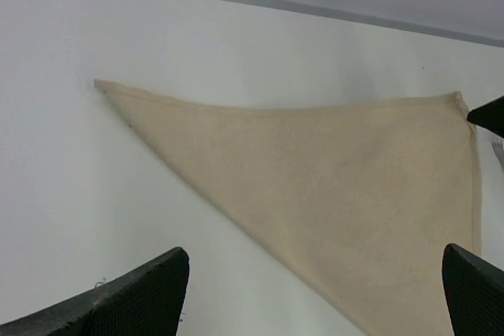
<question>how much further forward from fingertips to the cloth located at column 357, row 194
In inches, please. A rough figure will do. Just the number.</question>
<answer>12</answer>
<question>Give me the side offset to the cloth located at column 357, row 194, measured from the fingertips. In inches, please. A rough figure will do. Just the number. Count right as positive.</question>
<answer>2</answer>
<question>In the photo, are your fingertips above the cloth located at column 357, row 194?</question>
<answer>no</answer>
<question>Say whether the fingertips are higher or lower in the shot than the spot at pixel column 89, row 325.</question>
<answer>higher</answer>
